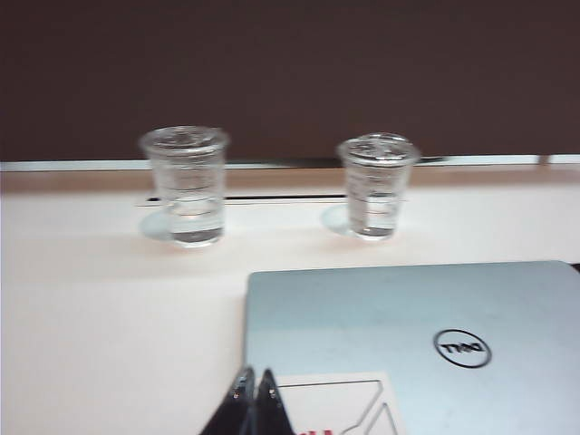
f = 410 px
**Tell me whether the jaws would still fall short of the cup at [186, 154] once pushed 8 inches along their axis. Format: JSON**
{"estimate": true}

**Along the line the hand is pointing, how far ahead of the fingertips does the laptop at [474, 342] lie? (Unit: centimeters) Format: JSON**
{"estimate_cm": 17.0}

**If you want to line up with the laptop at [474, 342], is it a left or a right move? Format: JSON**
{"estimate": "right"}

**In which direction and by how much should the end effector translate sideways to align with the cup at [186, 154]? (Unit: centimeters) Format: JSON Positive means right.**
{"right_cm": -11.0}

